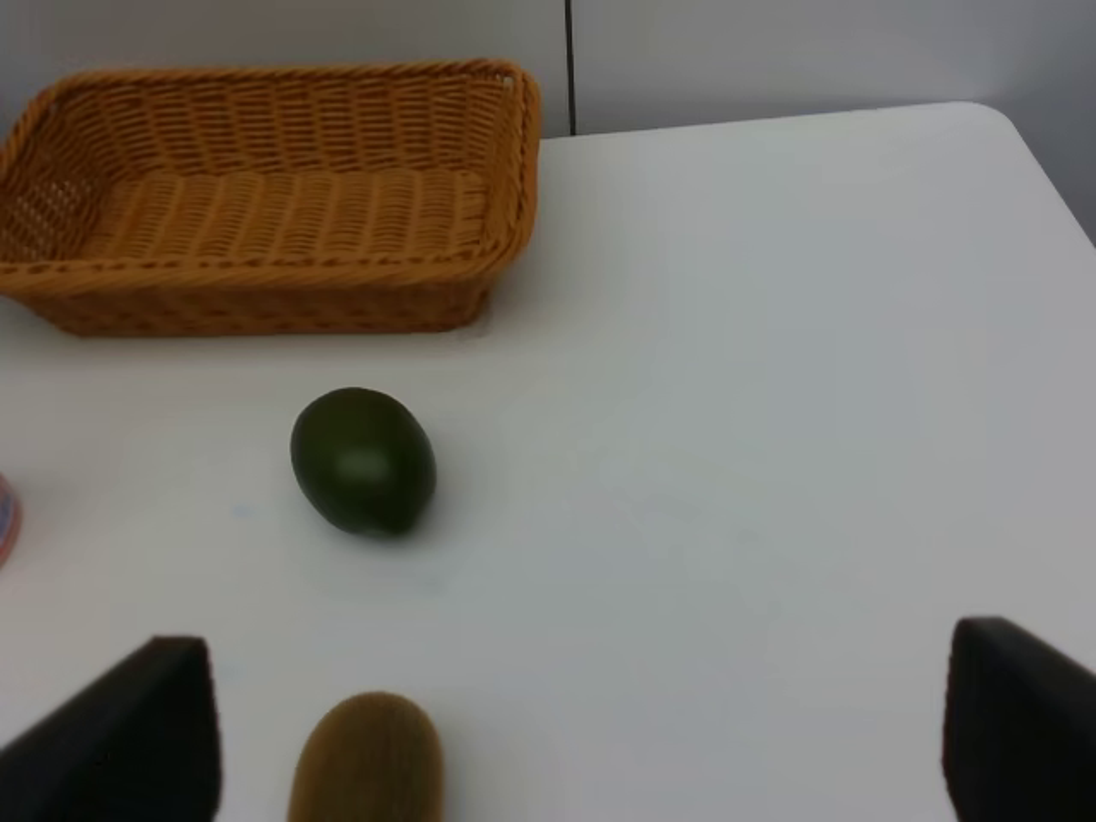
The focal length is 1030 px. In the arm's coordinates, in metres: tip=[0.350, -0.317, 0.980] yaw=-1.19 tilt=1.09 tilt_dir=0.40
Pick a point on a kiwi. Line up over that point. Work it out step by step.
Kiwi: at (369, 757)
Where the gripper would land: below the picture
Error right in the picture ≈ -0.073 m
Error up in the picture ≈ 0.084 m
Picture right, in the arm's axes = (cos(yaw), sin(yaw)) = (cos(-1.19), sin(-1.19)) = (0.372, -0.928)
Picture up, in the arm's axes = (-sin(yaw), cos(yaw)) = (0.928, 0.372)
Move = error right × picture right + error up × picture up = -0.073 × (0.372, -0.928) + 0.084 × (0.928, 0.372) = (0.051, 0.099) m
New position = tip + move = (0.350, -0.317) + (0.051, 0.099) = (0.401, -0.218) m
Distance to move = √(0.051² + 0.099²) = 0.111 m
Lined up before moving (within 0.02 m)? 0.111 ≥ 0.02, so no
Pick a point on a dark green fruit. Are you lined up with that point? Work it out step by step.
Dark green fruit: at (362, 459)
Where the gripper would land: below the picture
Error right in the picture ≈ -0.089 m
Error up in the picture ≈ 0.210 m
Picture right, in the arm's axes = (cos(yaw), sin(yaw)) = (cos(-1.19), sin(-1.19)) = (0.372, -0.928)
Picture up, in the arm's axes = (-sin(yaw), cos(yaw)) = (0.928, 0.372)
Move = error right × picture right + error up × picture up = -0.089 × (0.372, -0.928) + 0.210 × (0.928, 0.372) = (0.162, 0.161) m
New position = tip + move = (0.350, -0.317) + (0.162, 0.161) = (0.512, -0.156) m
Distance to move = √(0.162² + 0.161²) = 0.228 m
Lined up (within 0.02 m)? 0.228 ≥ 0.02, so no
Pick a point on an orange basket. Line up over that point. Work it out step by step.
Orange basket: at (259, 307)
Where the gripper would land: below the picture
Error right in the picture ≈ -0.160 m
Error up in the picture ≈ 0.332 m
Picture right, in the arm's axes = (cos(yaw), sin(yaw)) = (cos(-1.19), sin(-1.19)) = (0.372, -0.928)
Picture up, in the arm's axes = (-sin(yaw), cos(yaw)) = (0.928, 0.372)
Move = error right × picture right + error up × picture up = -0.160 × (0.372, -0.928) + 0.332 × (0.928, 0.372) = (0.249, 0.272) m
New position = tip + move = (0.350, -0.317) + (0.249, 0.272) = (0.599, -0.045) m
Distance to move = √(0.249² + 0.272²) = 0.369 m
Lined up before moving (within 0.02 m)? 0.369 ≥ 0.02, so no
